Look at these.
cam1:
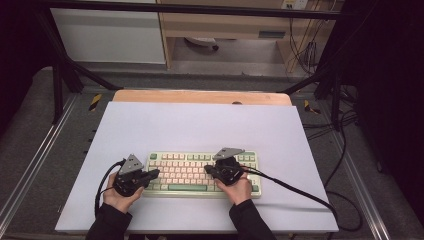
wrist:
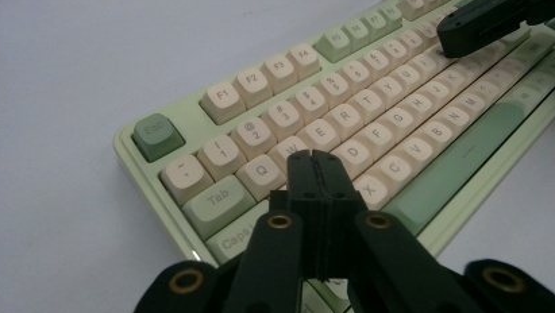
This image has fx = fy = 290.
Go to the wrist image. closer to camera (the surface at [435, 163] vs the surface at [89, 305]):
The surface at [89, 305]
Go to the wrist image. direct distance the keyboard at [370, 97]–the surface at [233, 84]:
8 centimeters
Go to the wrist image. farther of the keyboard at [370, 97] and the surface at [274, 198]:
The keyboard at [370, 97]
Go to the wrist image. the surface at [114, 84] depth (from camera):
20 centimeters
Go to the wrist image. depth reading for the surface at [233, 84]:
16 centimeters
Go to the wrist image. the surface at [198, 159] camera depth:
14 centimeters
